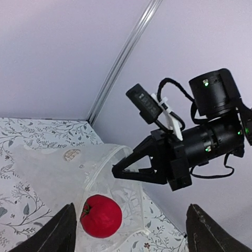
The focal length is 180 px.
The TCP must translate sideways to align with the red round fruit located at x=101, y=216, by 4.9 cm to the left.
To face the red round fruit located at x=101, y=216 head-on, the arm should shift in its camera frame down.
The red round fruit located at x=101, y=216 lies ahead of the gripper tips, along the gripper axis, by 10.8 cm.
